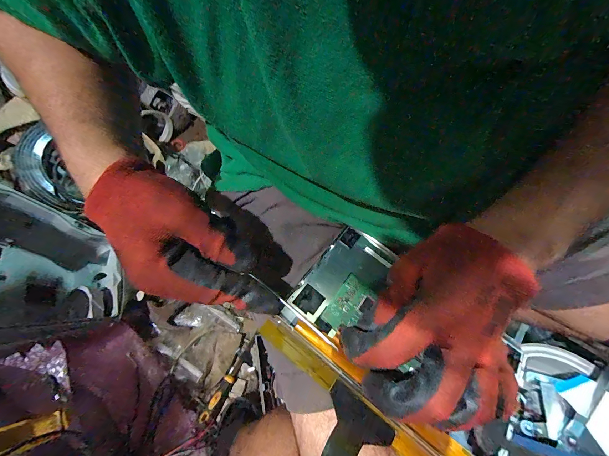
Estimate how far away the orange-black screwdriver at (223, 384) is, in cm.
64.0
